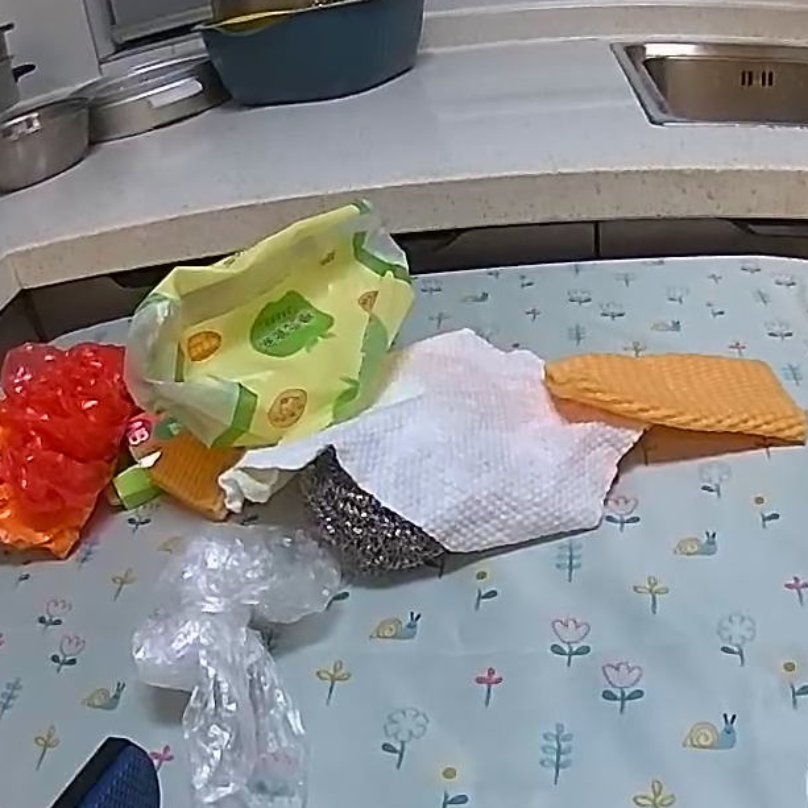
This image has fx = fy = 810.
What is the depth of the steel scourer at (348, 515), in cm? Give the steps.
Real span ~ 6.2 cm
Endpoints: (304, 476), (412, 572)
Apparent span = sqrt((412 - 304)**2 + (572 - 476)**2) = 144 px
Depth = focal length * real span / apparent span = 810 * 6.2 / 144 = 34.9 cm
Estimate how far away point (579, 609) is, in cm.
33.3
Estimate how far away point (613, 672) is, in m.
0.307
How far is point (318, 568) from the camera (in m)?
0.327
